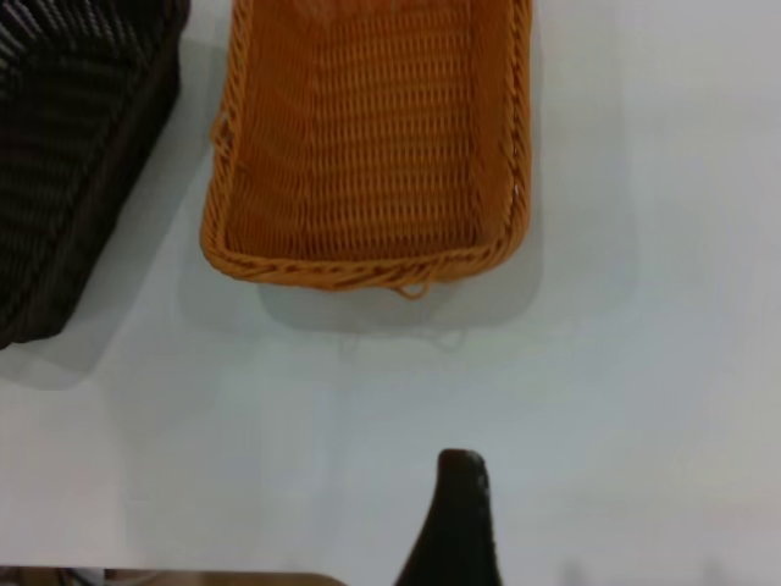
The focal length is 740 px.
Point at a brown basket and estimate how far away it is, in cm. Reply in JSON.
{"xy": [372, 136], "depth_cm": 54.4}
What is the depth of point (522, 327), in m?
0.47
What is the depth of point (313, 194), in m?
0.53
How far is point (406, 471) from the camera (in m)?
0.46
